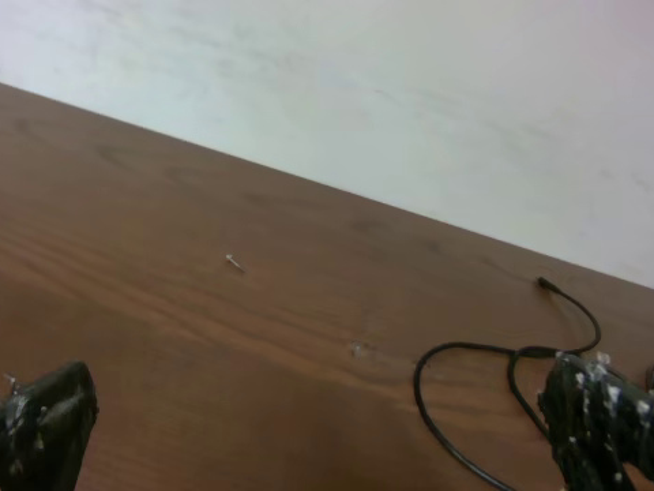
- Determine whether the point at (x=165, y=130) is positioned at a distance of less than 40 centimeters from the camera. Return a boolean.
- false
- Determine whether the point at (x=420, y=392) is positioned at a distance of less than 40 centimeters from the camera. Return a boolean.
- true
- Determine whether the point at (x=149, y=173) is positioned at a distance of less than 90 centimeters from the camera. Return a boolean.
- true
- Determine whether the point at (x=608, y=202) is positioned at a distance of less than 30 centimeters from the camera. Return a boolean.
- false
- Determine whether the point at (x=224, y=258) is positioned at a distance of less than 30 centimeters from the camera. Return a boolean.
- false
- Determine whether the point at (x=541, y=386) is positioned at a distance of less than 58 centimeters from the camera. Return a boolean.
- true
